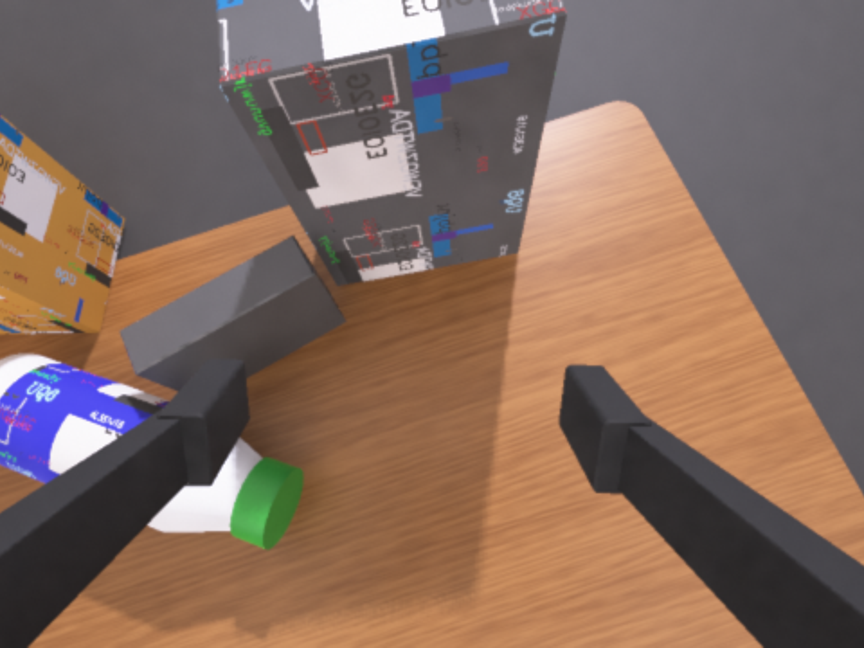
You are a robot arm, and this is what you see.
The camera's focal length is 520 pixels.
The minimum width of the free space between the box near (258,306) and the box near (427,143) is 4 millimeters.
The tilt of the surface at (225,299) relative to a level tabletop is 0°.
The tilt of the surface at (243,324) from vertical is 1°.
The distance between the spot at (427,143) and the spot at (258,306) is 82 millimeters.
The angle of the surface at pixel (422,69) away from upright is 0°.
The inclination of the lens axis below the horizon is 71°.
